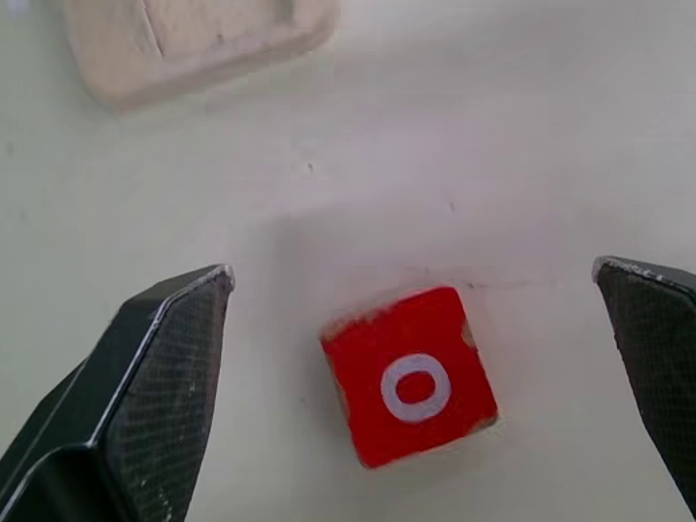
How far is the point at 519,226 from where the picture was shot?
121 millimetres

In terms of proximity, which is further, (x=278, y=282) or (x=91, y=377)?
(x=278, y=282)

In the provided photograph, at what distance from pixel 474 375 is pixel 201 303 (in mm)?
57

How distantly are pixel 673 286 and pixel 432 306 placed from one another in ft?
0.16

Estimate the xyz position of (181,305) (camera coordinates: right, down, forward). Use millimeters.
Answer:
(-24, 6, 78)

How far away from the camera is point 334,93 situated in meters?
0.13

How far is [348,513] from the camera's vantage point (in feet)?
0.36

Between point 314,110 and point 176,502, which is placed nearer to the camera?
point 176,502

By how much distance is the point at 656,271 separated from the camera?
0.274 ft

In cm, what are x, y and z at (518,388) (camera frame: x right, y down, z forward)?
(3.6, 2.7, 11.1)

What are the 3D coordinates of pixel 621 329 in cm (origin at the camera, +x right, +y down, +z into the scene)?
(4.8, 1.2, 9.0)

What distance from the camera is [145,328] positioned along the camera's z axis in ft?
0.23

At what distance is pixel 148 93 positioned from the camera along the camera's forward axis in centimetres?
12.4

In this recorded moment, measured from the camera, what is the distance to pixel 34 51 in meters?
0.13

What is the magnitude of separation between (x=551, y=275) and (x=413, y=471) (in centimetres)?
5.2

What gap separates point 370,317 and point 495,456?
0.125 ft

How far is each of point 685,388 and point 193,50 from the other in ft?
0.39

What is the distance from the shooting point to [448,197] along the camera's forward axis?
0.12 metres

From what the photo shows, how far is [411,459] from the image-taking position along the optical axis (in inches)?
4.35

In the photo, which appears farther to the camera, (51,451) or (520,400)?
(520,400)

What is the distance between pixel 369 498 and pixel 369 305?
0.04 meters
